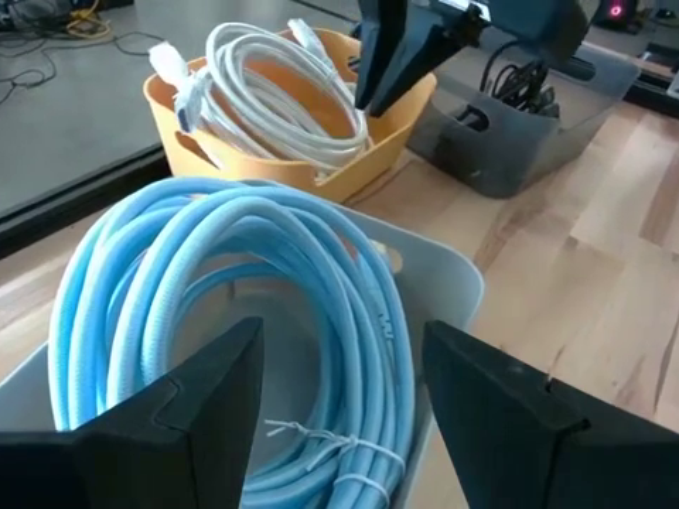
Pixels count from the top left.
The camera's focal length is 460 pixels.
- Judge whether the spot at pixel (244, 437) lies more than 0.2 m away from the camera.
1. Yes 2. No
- 2
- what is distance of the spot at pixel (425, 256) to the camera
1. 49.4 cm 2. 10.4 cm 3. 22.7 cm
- 3
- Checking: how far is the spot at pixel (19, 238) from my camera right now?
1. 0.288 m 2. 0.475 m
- 1
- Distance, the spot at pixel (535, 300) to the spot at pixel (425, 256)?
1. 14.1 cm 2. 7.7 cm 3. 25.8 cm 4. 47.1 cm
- 1
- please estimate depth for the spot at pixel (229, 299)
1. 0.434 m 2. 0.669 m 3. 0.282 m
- 3
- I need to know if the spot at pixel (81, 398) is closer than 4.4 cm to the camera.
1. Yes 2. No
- 2
